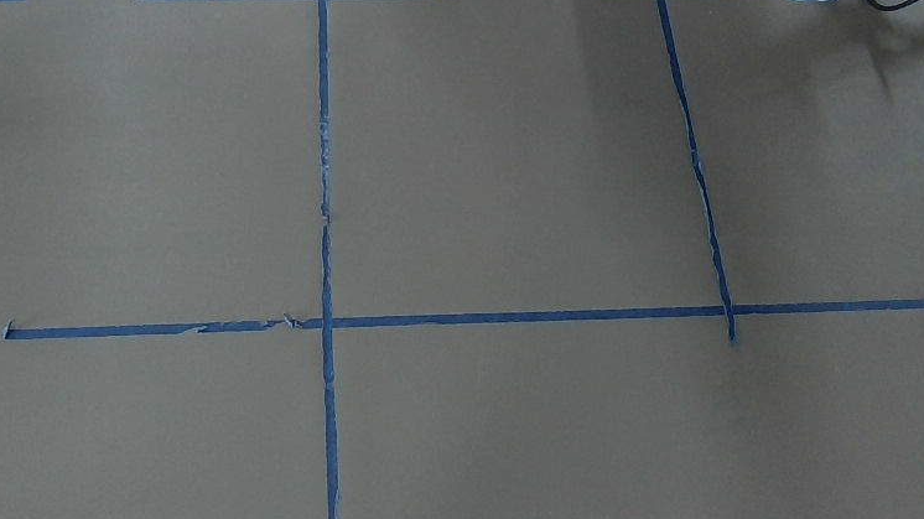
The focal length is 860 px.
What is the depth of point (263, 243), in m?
0.869
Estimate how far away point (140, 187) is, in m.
0.884
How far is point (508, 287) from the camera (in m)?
0.857
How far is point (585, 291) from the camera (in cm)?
85.9
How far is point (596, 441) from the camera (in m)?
0.802
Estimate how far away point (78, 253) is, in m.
0.852
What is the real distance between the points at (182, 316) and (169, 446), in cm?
12.4
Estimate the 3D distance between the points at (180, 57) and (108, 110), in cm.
10.0
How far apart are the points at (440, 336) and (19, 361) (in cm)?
39.9
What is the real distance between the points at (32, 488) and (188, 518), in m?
0.141
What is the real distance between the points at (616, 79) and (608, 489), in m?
0.448
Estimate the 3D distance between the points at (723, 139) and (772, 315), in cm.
20.2
